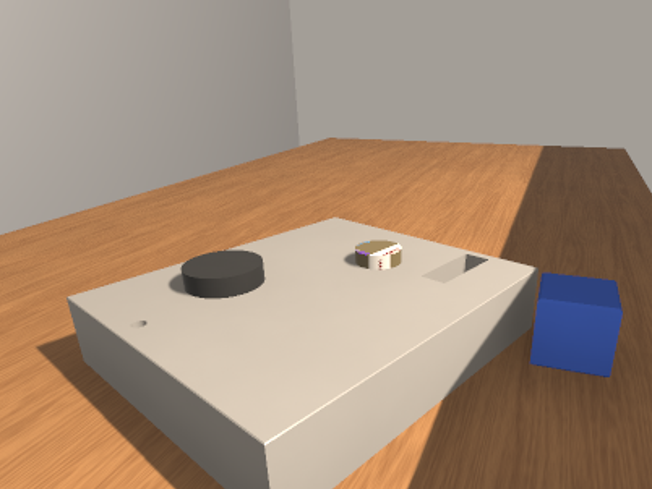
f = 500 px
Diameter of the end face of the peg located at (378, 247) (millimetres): 30
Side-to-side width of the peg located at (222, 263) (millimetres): 46
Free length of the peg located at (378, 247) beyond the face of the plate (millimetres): 9
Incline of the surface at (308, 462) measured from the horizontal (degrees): 90
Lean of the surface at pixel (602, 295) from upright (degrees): 90
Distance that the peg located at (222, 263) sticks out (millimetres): 12
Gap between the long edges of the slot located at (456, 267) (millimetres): 17
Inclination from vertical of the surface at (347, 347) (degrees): 90
